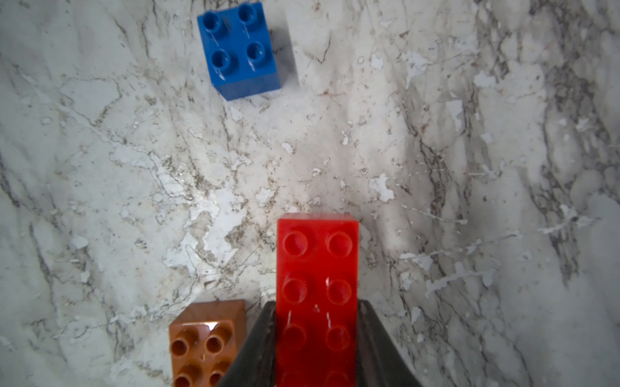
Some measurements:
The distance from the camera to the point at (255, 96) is 0.121 metres.
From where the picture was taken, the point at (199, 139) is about 0.120 metres away.
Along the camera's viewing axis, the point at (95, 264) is 0.120 metres out.
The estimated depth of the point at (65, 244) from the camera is 0.119 metres.
